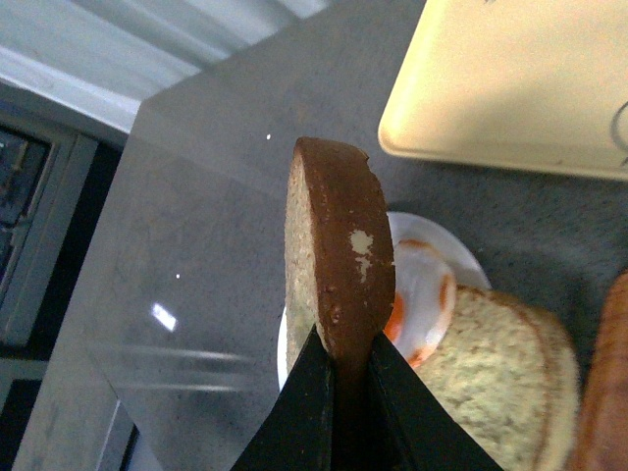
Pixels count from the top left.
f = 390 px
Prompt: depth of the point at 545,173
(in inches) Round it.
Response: Approximately 10 in.

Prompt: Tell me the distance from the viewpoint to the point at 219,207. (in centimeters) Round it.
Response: It's roughly 58 cm from the lens.

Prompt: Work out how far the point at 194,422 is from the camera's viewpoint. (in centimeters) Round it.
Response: The camera is 47 cm from the point at 194,422.

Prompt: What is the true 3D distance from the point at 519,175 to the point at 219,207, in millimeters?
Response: About 423 mm apart.

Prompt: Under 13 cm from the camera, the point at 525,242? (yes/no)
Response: No.

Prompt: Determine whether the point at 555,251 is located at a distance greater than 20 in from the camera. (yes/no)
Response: No.

